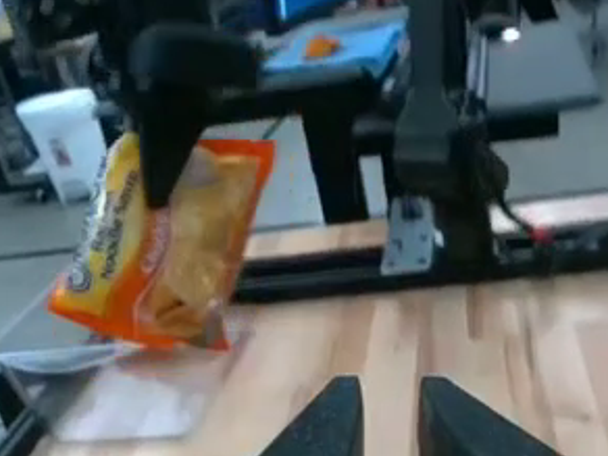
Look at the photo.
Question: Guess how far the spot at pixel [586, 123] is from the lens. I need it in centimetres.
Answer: 368.1

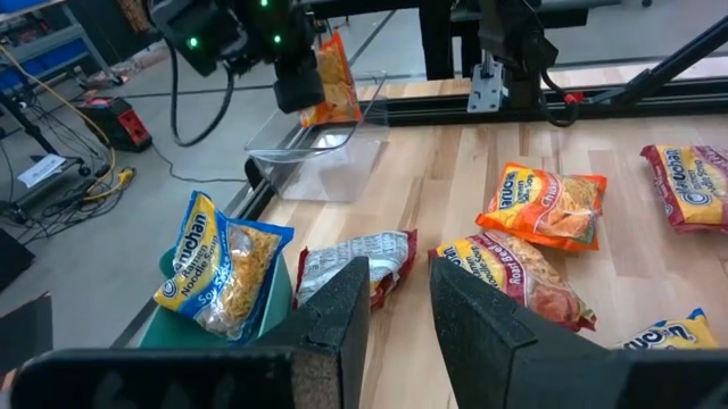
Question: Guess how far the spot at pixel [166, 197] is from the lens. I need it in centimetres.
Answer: 236.9

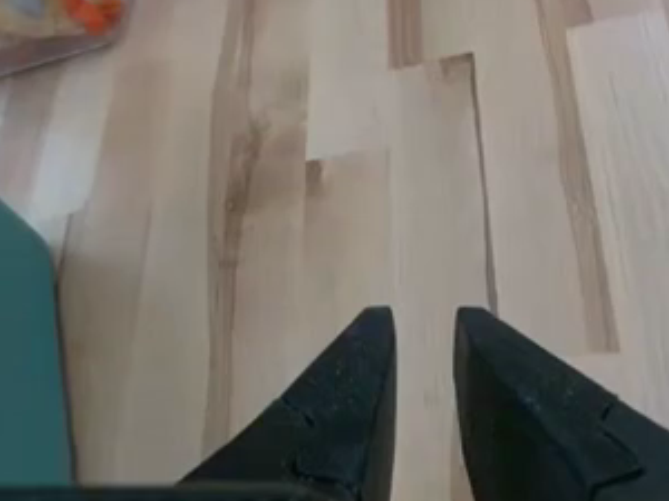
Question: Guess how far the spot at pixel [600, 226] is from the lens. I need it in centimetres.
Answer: 29.2

